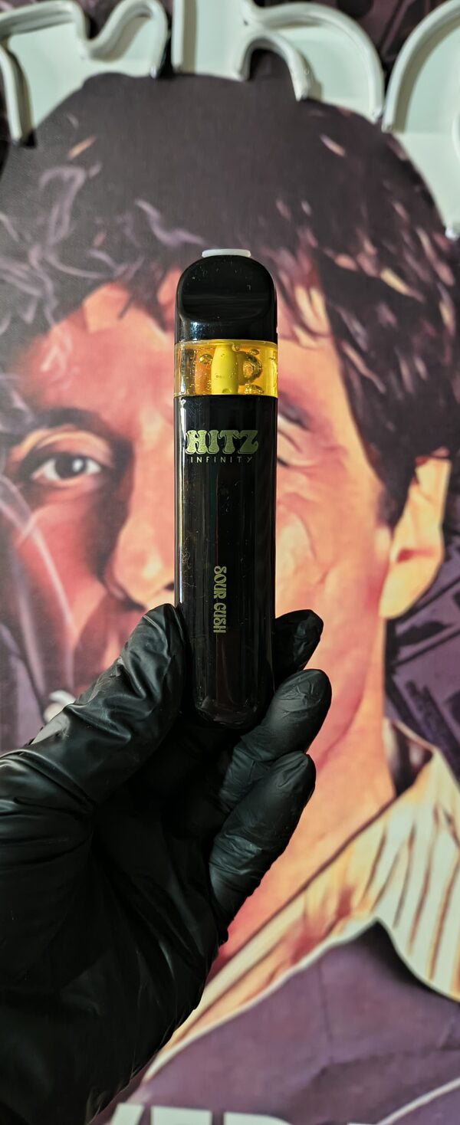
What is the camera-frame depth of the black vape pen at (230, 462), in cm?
16.1
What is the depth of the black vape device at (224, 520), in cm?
16.1
